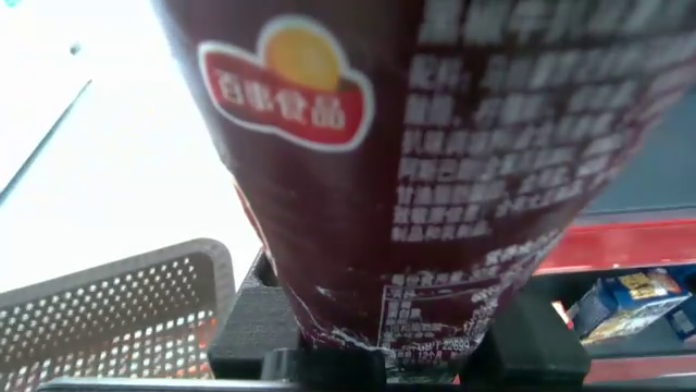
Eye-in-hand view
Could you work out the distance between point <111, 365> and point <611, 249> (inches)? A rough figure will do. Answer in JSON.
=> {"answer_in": 19}
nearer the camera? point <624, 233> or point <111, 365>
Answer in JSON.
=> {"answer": "point <624, 233>"}
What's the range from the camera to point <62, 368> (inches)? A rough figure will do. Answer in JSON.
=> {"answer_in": 14}
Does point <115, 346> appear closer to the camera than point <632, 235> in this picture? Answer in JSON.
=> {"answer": false}
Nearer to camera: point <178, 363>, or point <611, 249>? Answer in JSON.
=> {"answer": "point <611, 249>"}
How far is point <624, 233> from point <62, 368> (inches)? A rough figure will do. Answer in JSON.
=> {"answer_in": 22}
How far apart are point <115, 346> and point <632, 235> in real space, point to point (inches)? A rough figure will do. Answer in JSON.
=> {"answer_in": 20}
